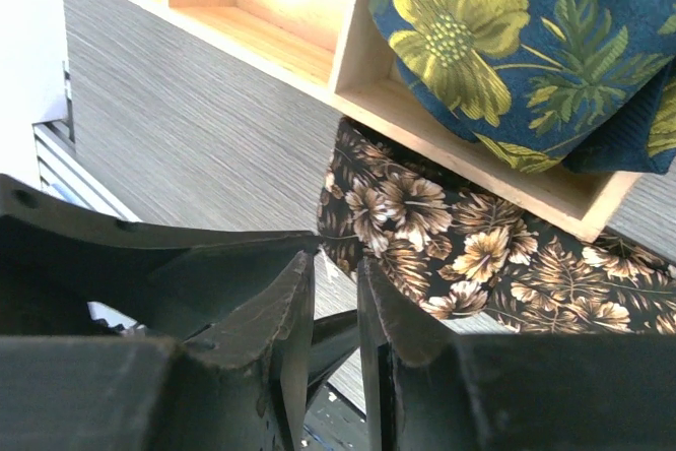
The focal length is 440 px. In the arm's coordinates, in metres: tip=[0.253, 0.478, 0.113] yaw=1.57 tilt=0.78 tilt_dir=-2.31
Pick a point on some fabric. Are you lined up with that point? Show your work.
Fabric: pixel (552, 52)
Spot straight below the gripper: (386, 232)
Gap right in the image ≈ 0.054 m
Gap up in the image ≈ 0.068 m
Image right, in the arm's axes = (cos(yaw), sin(yaw)) = (cos(1.57), sin(1.57)) = (0.001, 1.000)
Image up, in the arm's axes = (-sin(yaw), cos(yaw)) = (-1.000, 0.001)
Move = gap right × image right + gap up × image up = 0.054 × (0.001, 1.000) + 0.068 × (-1.000, 0.001) = (-0.068, 0.054) m
Target = tip + move = (0.253, 0.478) + (-0.068, 0.054) = (0.185, 0.532) m
Distance to move = √((-0.068)² + 0.054²) = 0.087 m
Lined up (within 0.02 m)? 0.087 ≥ 0.02, so no
